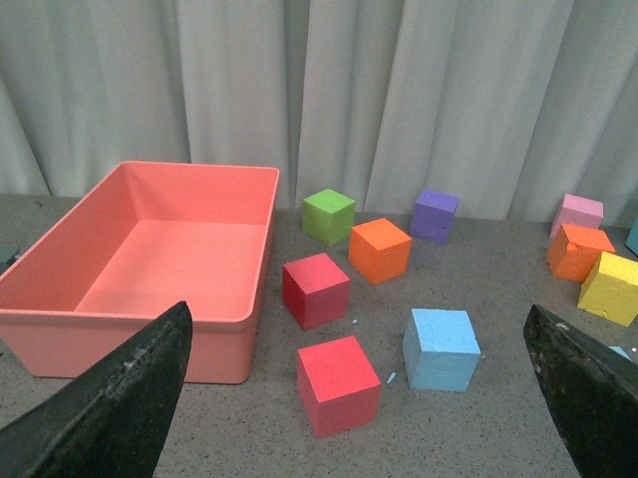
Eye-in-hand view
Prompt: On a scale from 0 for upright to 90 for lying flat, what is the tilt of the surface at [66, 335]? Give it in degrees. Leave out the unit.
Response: 5

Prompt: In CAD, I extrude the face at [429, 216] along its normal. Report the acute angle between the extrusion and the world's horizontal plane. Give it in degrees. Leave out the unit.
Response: 1

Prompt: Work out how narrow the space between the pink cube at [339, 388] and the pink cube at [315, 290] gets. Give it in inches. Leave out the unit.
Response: 3

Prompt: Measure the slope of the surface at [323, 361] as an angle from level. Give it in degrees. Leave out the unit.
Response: 2

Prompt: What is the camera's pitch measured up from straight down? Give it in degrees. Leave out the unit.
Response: 57

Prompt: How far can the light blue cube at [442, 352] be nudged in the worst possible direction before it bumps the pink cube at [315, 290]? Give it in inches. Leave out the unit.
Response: 3

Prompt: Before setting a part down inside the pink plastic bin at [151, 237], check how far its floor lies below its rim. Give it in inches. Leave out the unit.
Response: 4

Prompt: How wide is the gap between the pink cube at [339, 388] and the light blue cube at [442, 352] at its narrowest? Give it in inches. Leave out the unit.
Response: 2

